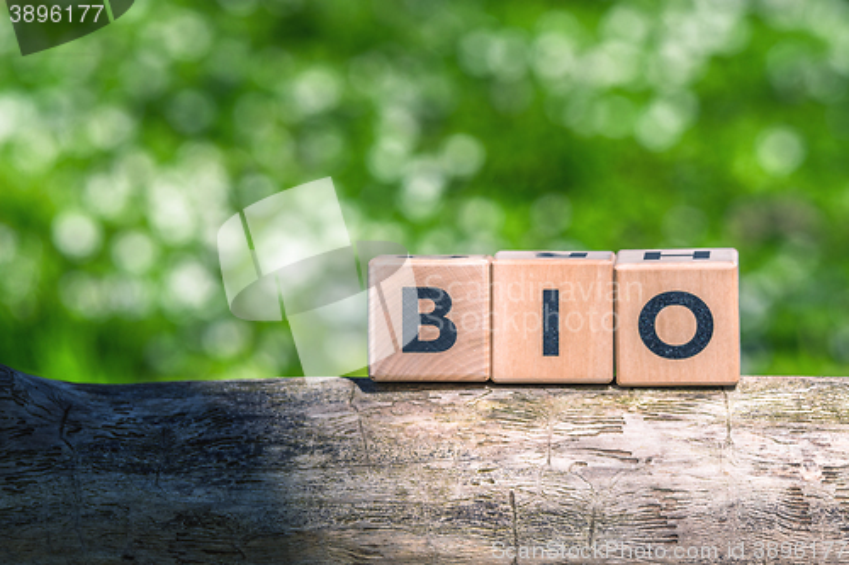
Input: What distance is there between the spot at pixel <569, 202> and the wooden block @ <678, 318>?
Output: Best guess: 120 mm.
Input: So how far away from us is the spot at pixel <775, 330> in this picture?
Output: About 345 mm from the camera.
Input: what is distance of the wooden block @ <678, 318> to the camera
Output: Looks like 233 mm.
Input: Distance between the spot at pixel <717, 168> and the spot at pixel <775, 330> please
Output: Approximately 61 mm.
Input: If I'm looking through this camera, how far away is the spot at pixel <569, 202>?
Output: Around 347 mm.
